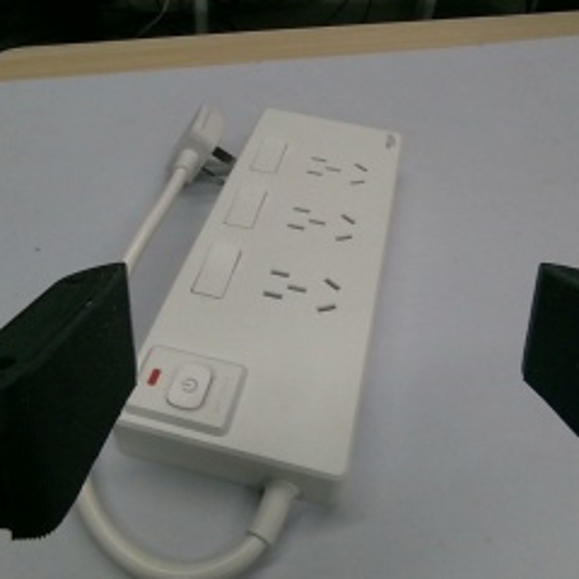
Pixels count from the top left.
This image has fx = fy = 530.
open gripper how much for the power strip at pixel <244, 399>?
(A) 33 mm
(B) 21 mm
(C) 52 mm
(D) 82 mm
(D)
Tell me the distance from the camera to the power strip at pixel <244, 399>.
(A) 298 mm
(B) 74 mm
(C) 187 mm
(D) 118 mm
(C)
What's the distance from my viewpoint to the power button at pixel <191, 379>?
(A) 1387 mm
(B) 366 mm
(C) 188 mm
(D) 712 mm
(C)
